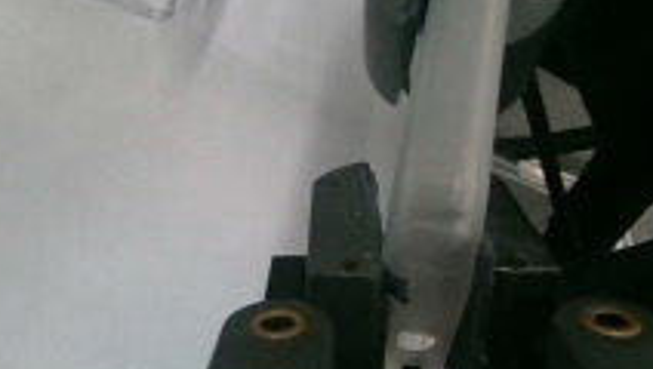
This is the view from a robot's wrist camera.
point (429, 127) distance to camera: 3.4 inches
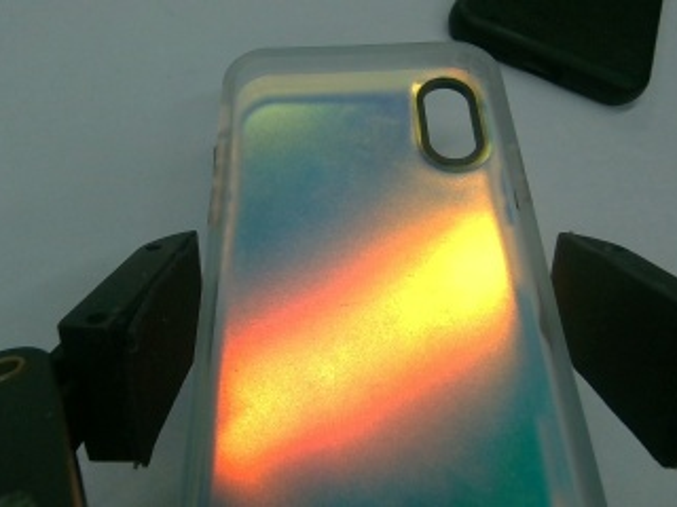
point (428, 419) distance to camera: 3.0 inches
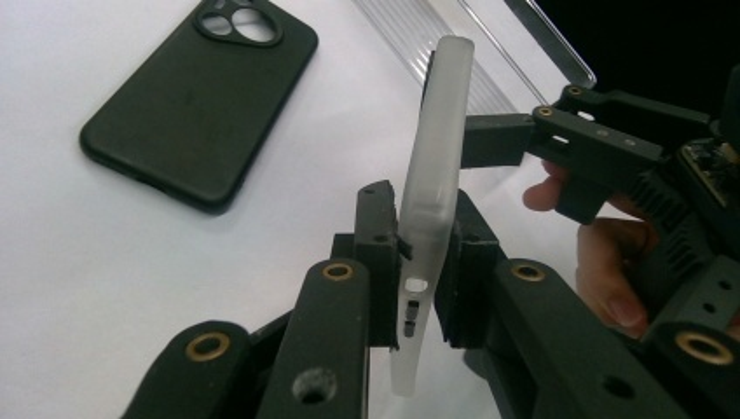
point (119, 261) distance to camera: 6.9 inches
